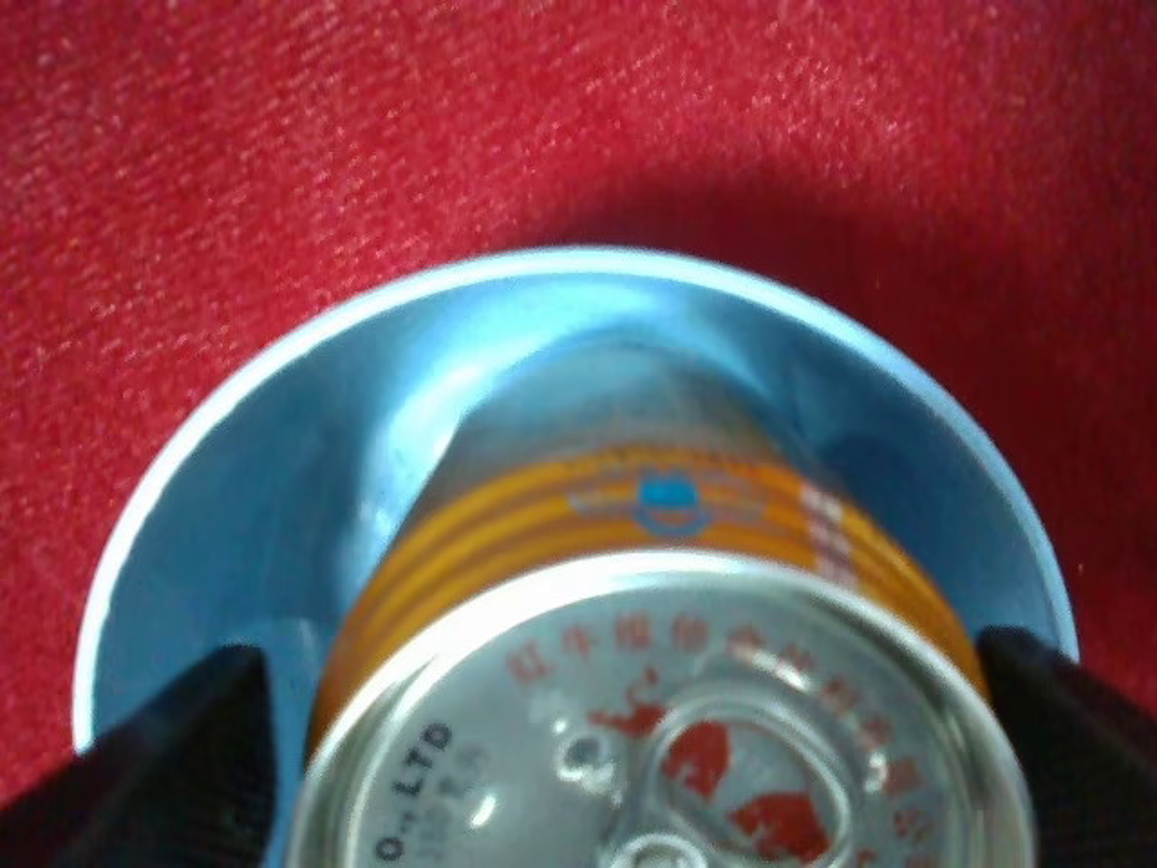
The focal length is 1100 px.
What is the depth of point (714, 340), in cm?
16.7
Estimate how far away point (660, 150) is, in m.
0.169
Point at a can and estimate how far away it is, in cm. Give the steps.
Position in the image: (660, 706)
Edges: (344, 707), (986, 707)
Apparent span = 986 − 344 = 642 px
True span ≈ 4.9 cm
Depth = focal length × true span / apparent span = 1100 × 4.9 / 642 = 8.4 cm
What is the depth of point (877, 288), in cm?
17.4
